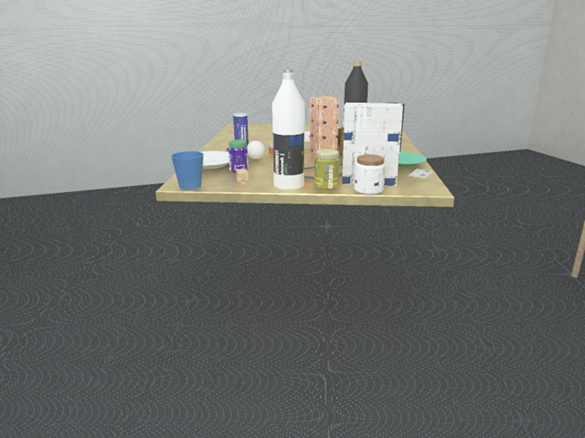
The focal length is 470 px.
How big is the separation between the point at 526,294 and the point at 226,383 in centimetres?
140.9

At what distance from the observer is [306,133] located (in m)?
1.916

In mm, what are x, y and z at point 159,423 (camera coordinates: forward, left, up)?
(1436, 406, -628)

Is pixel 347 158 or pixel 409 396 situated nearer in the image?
pixel 347 158

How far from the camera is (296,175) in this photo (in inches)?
51.89

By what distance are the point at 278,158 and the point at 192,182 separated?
0.829ft

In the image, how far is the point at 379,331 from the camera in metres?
1.871

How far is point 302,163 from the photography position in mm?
1322

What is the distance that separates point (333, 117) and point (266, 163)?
272mm

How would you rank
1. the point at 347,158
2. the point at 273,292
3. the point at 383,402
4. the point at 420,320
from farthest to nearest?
the point at 273,292, the point at 420,320, the point at 383,402, the point at 347,158

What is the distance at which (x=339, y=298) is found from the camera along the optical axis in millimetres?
2100

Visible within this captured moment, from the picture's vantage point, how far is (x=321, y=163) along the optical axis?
1.292 meters

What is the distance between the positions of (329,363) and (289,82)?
100.1cm

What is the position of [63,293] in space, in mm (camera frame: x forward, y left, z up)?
(2154, 1053, -341)

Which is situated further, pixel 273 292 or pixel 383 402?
pixel 273 292

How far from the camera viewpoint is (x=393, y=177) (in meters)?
1.340

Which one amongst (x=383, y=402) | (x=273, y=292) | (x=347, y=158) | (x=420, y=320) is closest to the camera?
(x=347, y=158)

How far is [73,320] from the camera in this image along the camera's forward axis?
195.2 cm

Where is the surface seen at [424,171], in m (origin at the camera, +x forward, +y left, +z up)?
(1.490, -0.419, 0.152)

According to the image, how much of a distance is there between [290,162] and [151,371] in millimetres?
925

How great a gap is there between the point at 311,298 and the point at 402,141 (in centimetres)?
78.7

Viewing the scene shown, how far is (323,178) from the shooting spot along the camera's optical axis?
1.305 m
